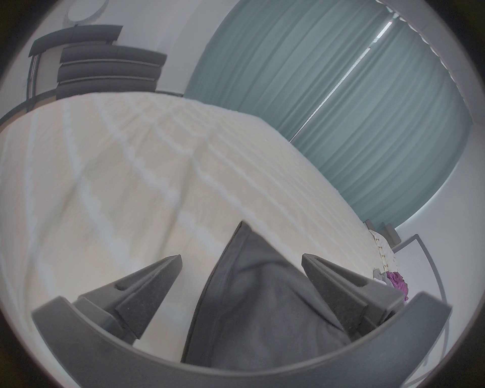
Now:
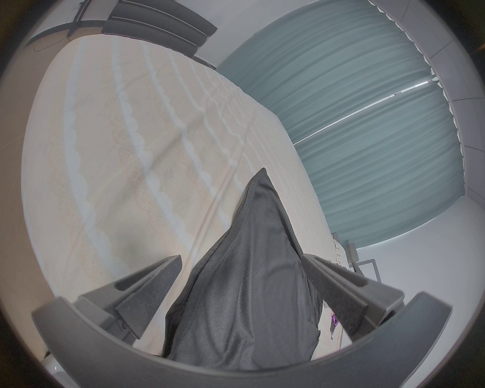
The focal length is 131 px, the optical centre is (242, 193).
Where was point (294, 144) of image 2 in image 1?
[290, 141]
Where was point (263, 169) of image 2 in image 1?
[240, 228]
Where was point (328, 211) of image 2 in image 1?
[354, 200]
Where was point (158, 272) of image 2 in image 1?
on the gripper
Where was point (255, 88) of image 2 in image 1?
[228, 98]
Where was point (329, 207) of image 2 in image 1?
[353, 194]
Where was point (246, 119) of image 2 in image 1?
[201, 135]
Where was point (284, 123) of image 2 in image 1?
[271, 121]
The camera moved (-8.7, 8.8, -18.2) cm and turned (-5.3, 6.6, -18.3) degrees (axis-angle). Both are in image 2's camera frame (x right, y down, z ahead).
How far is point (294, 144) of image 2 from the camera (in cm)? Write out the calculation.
Match in image 1: (290, 141)
Lens distortion: too large to triangulate
Depth ~ 142.7 cm
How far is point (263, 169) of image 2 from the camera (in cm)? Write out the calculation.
Match in image 1: (240, 228)
Lens distortion: small
Without the rotation = (240, 228) rotated by (5.3, -6.6, 18.3) degrees = (216, 211)
Disparity in x = 216 - 263 = -47 px
Pixels from centre = 216 - 242 = -26 px
Depth = (focal length * move right - pixels from centre * move ahead) / disparity = (131 * (-8.7) - (-26) * (-18.2)) / (-47) = (-1139.7 - 473.2) / (-47) = -1612.9 / (-47) = 34.3 cm
